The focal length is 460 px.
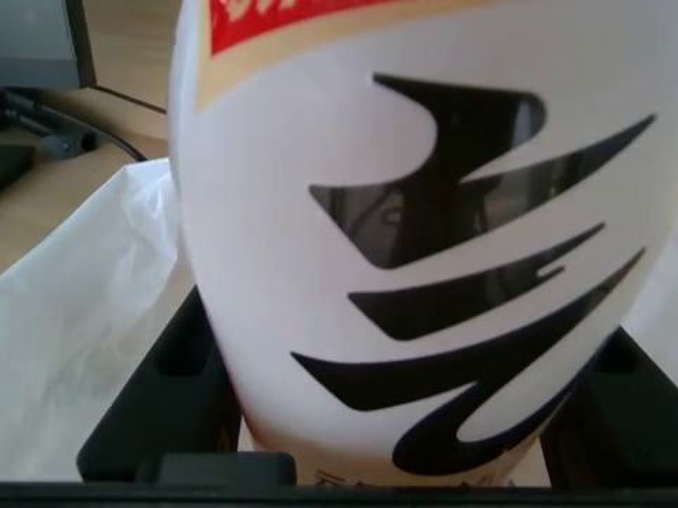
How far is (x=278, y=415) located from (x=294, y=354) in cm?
1.6

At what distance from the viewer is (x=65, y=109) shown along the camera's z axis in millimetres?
443

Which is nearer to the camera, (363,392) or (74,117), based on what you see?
(363,392)

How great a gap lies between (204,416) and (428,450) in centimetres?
3.6

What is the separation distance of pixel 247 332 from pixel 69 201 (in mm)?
354

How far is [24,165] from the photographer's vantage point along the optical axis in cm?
39.3

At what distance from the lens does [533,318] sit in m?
0.059

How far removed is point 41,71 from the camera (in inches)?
10.17

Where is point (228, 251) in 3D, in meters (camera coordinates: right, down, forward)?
(-0.015, 0.000, 0.061)

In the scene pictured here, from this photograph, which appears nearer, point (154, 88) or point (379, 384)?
point (379, 384)

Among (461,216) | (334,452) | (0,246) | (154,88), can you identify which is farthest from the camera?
(154,88)

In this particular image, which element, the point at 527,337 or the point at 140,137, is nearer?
the point at 527,337

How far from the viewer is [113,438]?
0.068 metres

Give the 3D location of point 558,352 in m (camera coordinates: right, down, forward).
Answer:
(0.031, 0.014, 0.064)

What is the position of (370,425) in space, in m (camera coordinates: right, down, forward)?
(0.005, 0.026, 0.069)

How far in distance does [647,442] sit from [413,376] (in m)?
0.037

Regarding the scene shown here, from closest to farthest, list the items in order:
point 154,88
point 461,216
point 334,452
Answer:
point 461,216
point 334,452
point 154,88

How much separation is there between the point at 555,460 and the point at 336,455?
42 mm

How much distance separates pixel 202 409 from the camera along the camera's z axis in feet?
0.241

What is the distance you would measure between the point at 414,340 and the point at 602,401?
0.037m

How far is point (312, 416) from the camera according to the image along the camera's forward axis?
71 mm

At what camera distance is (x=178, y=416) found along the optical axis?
0.072m

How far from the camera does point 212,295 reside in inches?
2.72
